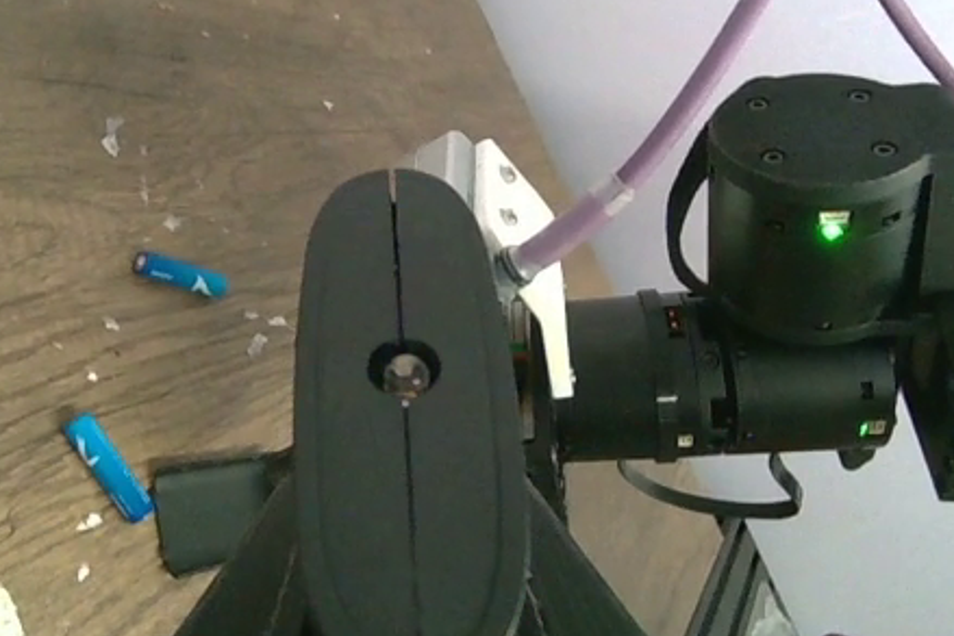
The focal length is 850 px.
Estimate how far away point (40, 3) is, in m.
0.37
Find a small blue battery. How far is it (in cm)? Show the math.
Location: (83, 430)
Edges: (75, 420), (144, 518)
Size in pixels = √((144 − 75)² + (518 − 420)²) = 120 px
Physical size ≈ 4.3 cm
Depth = focal length × physical size ÷ size in pixels = 850 × 4.3 ÷ 120 = 30.5 cm
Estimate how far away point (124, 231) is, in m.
0.36
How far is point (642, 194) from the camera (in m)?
0.80
